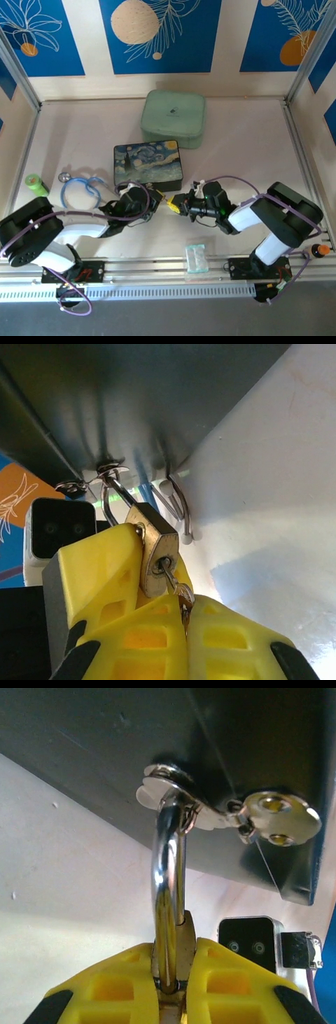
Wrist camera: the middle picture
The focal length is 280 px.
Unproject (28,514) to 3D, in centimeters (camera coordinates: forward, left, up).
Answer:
(18.2, 9.0, -0.2)

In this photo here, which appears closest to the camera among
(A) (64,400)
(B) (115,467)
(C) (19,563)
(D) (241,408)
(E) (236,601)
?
(A) (64,400)

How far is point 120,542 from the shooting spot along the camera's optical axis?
0.344 ft

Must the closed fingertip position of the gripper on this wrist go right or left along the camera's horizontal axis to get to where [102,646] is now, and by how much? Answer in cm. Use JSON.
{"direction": "left", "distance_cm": 2.1}

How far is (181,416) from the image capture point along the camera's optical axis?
0.101 m

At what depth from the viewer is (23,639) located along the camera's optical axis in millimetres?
136

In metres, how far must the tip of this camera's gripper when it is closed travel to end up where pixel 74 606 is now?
0.039

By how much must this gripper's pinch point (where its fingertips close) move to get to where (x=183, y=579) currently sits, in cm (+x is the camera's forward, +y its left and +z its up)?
(2.4, -0.1, 0.5)

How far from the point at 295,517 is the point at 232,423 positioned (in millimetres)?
52

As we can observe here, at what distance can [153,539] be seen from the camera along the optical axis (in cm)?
9.9

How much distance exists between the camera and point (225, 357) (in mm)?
70

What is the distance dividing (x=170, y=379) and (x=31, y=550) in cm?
14.0

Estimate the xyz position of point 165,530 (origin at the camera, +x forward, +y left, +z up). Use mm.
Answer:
(100, 1, -7)

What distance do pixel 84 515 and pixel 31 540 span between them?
0.039 metres

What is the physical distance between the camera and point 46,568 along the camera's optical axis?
13.1 centimetres

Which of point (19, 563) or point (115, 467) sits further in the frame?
point (19, 563)

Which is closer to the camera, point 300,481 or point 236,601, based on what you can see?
point 300,481

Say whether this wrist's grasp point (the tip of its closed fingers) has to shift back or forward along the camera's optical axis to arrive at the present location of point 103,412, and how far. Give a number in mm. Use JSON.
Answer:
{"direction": "back", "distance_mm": 17}

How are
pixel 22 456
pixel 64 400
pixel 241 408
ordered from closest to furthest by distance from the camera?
pixel 64 400, pixel 22 456, pixel 241 408

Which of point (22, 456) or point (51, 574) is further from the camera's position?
point (51, 574)

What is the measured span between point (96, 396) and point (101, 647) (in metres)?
0.059

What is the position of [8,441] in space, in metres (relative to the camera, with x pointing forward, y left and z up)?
(0.074, 0.042, 0.019)

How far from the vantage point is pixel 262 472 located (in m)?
0.118

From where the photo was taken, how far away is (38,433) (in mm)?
75

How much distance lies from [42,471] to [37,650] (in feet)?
0.290

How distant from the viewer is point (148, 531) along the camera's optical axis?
0.102 m

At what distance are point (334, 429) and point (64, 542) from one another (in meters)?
0.164
